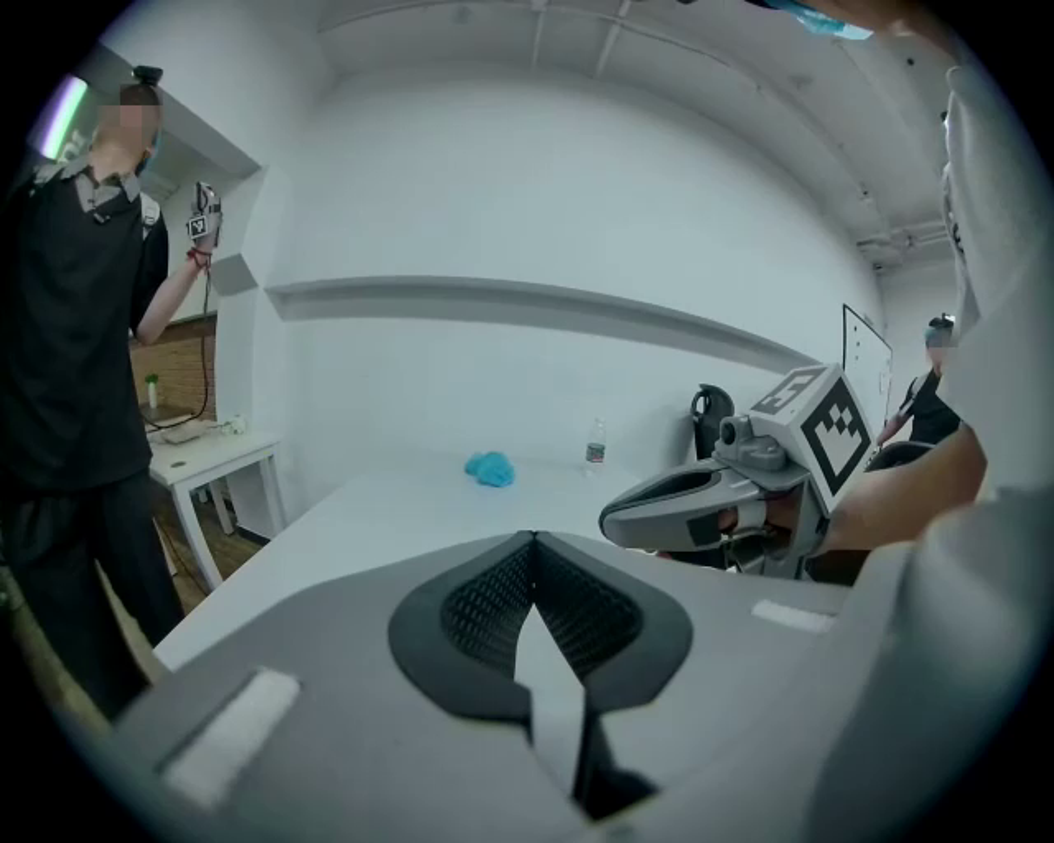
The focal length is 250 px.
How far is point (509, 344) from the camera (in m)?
1.095
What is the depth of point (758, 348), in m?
1.224
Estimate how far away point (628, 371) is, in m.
1.170
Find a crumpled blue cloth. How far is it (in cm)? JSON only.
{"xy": [489, 471], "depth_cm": 74.9}
